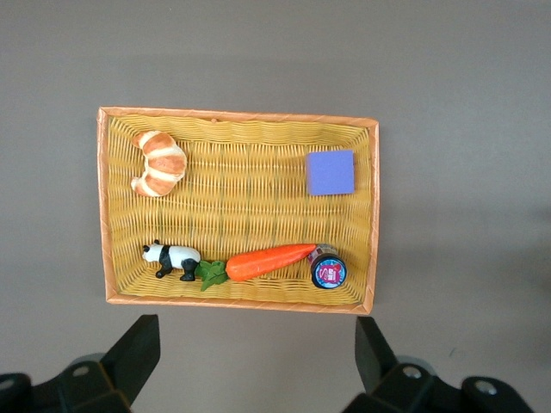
wondering how long the tray near 250,198 is
[A] 39.9 centimeters
[B] 60.9 centimeters
A
Before I do anything, I need to know how wide the tray near 250,198 is.
[A] 45.4 centimeters
[B] 27.7 centimeters
[C] 74.4 centimeters
B
Checking: how far is the tray near 250,198 from my camera right now?
[A] 94.2 centimeters
[B] 30.0 centimeters
[C] 53.2 centimeters
[D] 16.9 centimeters
C
